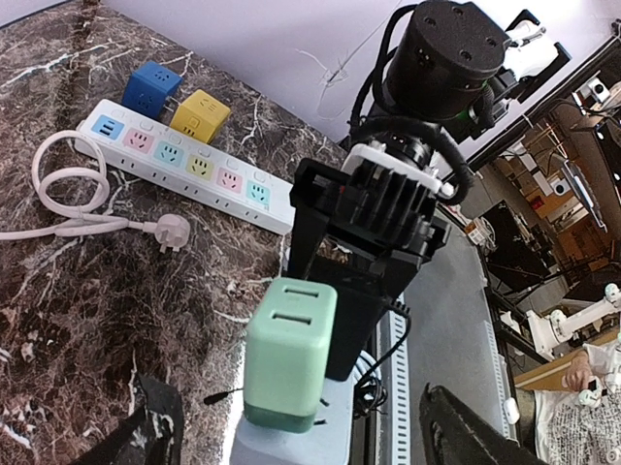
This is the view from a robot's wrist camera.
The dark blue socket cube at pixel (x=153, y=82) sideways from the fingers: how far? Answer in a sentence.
With respect to the gripper tips, the lateral displacement of the dark blue socket cube at pixel (x=153, y=82) is 0.198 m to the left.
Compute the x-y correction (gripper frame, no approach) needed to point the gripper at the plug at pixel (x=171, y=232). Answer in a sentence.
It's 0.136 m to the left and 0.040 m down in the gripper's frame.
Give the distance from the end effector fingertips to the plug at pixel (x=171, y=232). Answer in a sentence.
The plug at pixel (x=171, y=232) lies roughly 0.269 m from the fingertips.
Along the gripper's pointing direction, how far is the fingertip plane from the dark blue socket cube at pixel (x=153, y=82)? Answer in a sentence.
The remaining forward travel before the fingers are even with the dark blue socket cube at pixel (x=153, y=82) is 0.360 m.
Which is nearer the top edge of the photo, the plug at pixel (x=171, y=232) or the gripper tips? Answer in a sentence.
The plug at pixel (x=171, y=232) is nearer the top of the photo than the gripper tips.
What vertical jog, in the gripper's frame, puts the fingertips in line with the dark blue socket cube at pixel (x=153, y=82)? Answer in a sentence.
The tool-frame vertical offset from the gripper line to the dark blue socket cube at pixel (x=153, y=82) comes out to 0.115 m up.
